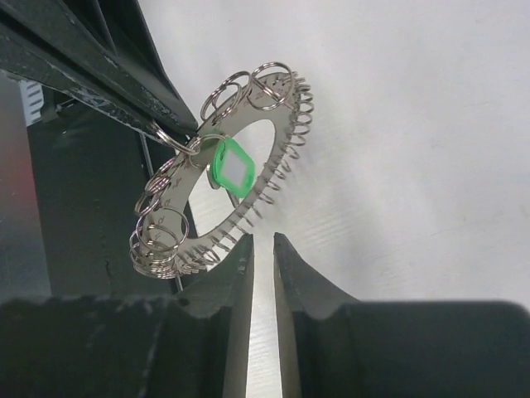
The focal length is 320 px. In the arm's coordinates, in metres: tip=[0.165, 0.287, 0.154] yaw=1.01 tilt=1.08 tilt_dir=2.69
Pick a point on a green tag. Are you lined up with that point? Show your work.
Green tag: at (233, 166)
Spot straight below the gripper: (296, 252)
Gap right in the image ≈ -0.011 m
Gap up in the image ≈ 0.033 m
Image right, in the arm's axes = (cos(yaw), sin(yaw)) = (cos(1.01), sin(1.01)) = (0.532, 0.847)
Image up, in the arm's axes = (-sin(yaw), cos(yaw)) = (-0.847, 0.532)
Move = gap right × image right + gap up × image up = -0.011 × (0.532, 0.847) + 0.033 × (-0.847, 0.532) = (-0.034, 0.008) m
Goal = tip + move = (0.165, 0.287) + (-0.034, 0.008) = (0.131, 0.295) m
Distance to move = √((-0.034)² + 0.008²) = 0.035 m
Lined up (within 0.02 m)? 0.035 ≥ 0.02, so no
